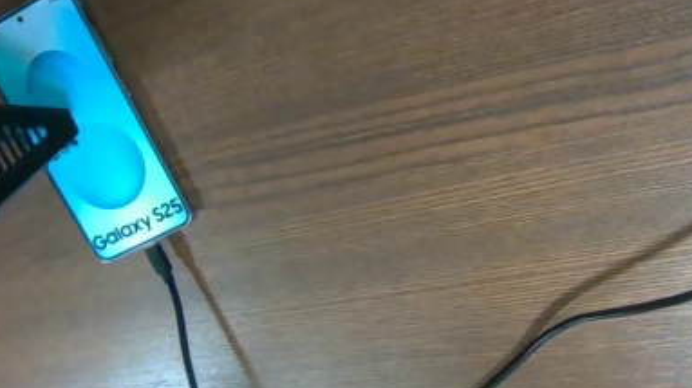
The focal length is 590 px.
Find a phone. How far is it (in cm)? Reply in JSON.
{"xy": [40, 49], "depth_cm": 33.0}
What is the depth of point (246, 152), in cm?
33.1
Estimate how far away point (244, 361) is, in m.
0.381
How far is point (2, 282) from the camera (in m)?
0.420
